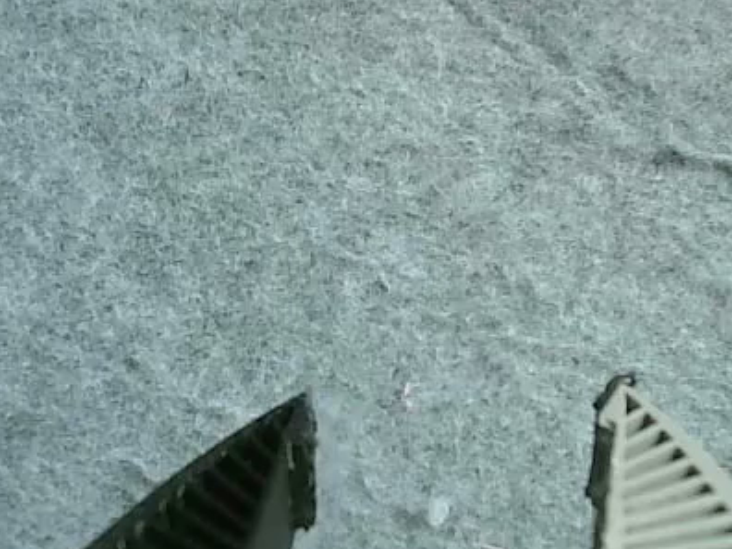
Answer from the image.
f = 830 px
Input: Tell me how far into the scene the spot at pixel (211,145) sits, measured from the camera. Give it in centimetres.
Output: 18.2 cm.
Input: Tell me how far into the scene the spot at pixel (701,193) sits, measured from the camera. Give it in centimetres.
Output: 18.7 cm.
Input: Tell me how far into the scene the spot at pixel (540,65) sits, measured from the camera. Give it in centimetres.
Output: 18.9 cm.
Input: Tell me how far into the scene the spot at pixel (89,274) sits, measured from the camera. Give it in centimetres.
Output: 17.6 cm.
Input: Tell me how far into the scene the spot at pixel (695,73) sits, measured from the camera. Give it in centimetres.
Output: 19.1 cm.
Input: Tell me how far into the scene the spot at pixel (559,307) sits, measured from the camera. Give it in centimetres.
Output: 18.1 cm.
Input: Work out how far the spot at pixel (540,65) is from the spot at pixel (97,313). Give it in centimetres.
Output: 11.1 cm.
